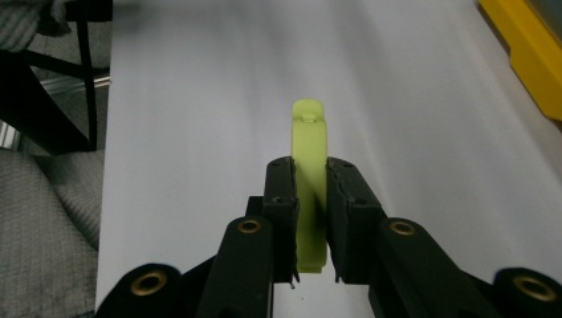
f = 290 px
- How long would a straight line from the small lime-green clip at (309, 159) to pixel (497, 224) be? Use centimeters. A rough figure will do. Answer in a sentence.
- The direct distance between the small lime-green clip at (309, 159) and pixel (497, 224) works out to 15 cm.
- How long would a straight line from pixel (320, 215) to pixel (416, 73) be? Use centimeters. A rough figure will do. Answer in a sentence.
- The direct distance between pixel (320, 215) and pixel (416, 73) works out to 18 cm.
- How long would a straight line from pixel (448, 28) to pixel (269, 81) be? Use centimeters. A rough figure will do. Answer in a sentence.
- The direct distance between pixel (448, 28) and pixel (269, 81) works out to 16 cm.
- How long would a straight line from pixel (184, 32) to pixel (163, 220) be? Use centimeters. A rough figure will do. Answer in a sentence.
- The direct distance between pixel (184, 32) and pixel (163, 220) works out to 18 cm.
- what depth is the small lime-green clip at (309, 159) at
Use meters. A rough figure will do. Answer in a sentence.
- The small lime-green clip at (309, 159) lies at roughly 0.09 m from the camera.
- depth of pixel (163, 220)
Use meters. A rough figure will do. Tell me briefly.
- Pixel (163, 220) appears at a camera distance of 0.20 m.
